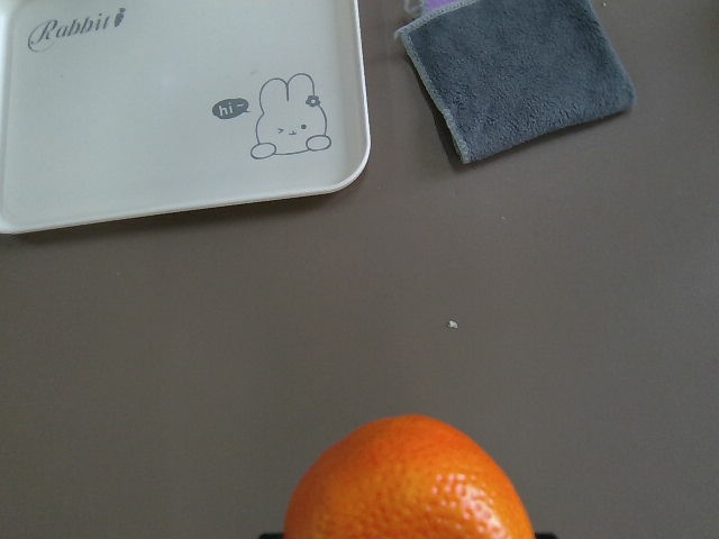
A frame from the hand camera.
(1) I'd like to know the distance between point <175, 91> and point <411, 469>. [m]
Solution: 0.349
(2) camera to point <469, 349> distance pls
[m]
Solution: 0.338
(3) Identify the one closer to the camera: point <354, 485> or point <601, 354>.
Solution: point <354, 485>
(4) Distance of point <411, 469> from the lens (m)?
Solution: 0.168
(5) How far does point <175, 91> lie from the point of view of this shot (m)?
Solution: 0.403
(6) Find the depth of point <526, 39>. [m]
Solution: 0.362
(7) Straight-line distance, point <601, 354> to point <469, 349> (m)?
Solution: 0.082
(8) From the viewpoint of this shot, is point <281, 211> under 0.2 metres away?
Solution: No
